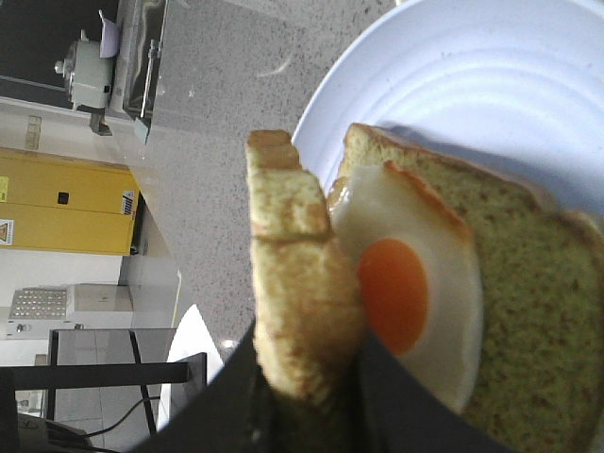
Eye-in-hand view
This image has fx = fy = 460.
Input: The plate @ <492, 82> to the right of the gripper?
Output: Yes
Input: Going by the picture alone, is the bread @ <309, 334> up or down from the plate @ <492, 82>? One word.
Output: down
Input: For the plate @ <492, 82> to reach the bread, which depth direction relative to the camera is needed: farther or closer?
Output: closer
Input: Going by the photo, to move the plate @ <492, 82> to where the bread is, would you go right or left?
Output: left
